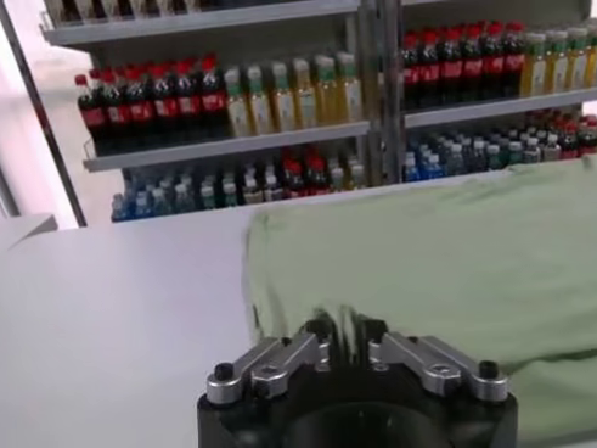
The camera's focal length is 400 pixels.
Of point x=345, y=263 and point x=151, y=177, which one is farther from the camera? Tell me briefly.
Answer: Point x=151, y=177.
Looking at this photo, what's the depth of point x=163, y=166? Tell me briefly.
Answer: Roughly 1.54 meters from the viewpoint.
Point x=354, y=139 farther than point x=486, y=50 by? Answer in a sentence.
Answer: Point x=354, y=139 is farther by 0.24 meters.
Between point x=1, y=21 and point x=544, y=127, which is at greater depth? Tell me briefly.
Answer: point x=544, y=127
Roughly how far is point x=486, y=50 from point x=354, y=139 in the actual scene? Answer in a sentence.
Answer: It comes to 0.52 meters.
